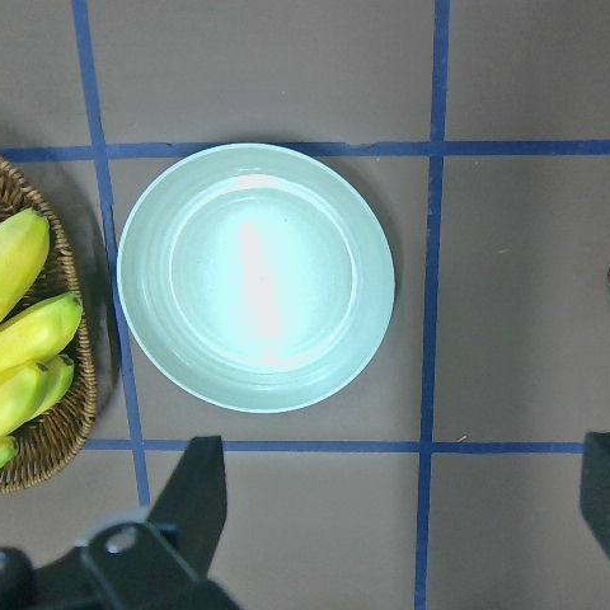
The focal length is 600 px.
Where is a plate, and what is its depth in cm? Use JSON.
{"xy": [257, 270], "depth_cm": 43.5}
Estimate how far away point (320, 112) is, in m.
0.408
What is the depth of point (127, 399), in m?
0.478
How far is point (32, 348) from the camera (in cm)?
39.3
